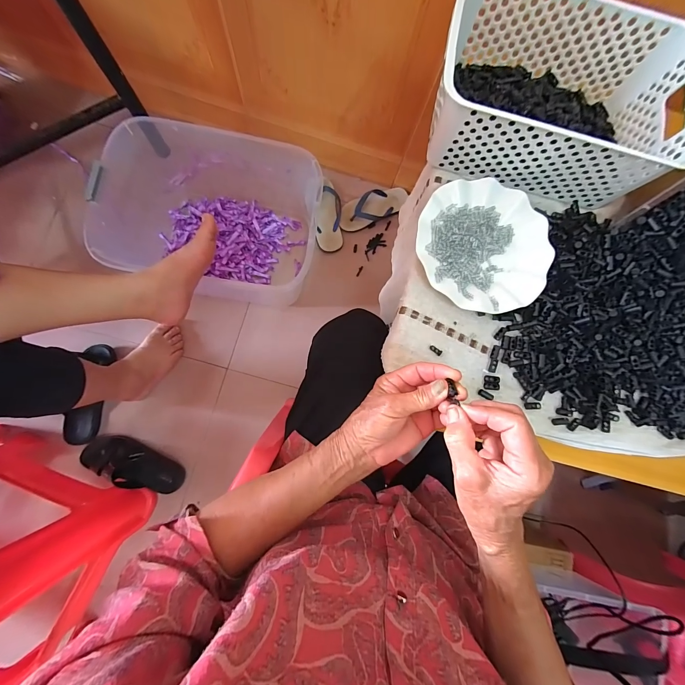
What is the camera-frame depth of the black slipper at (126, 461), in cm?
77.3
